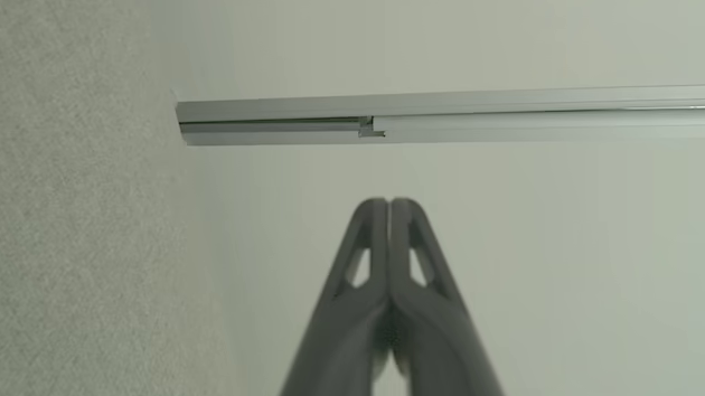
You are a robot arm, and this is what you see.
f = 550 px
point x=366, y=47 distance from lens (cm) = 65.0
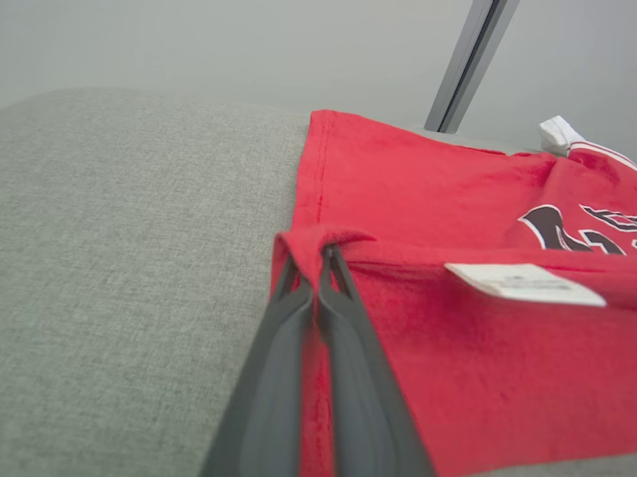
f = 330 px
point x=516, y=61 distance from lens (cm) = 51.4
